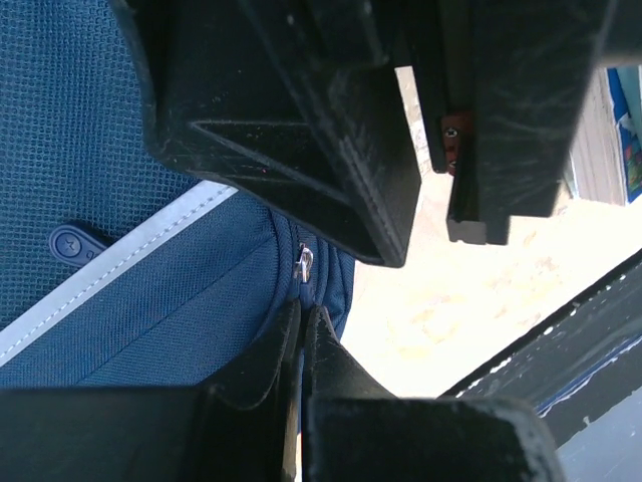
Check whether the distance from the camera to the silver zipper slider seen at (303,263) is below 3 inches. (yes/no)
no
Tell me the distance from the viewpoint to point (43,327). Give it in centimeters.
13.6
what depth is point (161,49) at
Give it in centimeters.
7.3
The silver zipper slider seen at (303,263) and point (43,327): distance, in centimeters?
9.7
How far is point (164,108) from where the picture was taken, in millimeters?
89
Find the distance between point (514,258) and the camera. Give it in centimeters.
26.4
